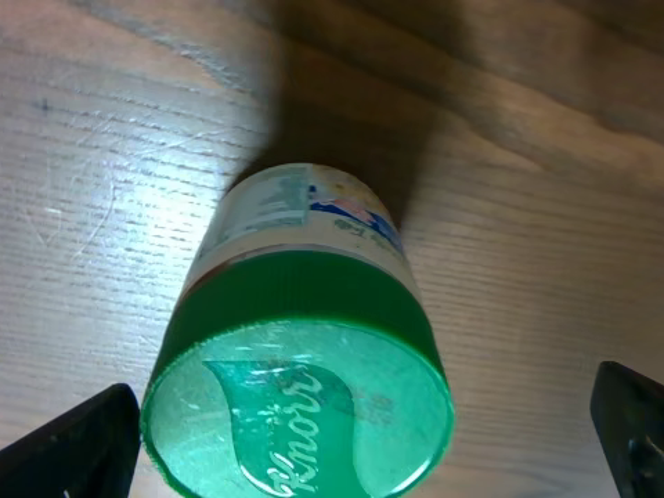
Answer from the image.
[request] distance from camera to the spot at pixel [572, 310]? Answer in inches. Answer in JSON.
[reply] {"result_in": 7.5}
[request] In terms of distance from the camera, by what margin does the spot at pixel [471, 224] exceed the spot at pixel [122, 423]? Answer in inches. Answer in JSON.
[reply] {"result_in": 3.0}
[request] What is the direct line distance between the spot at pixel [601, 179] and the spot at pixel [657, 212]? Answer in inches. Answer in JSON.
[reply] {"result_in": 1.2}
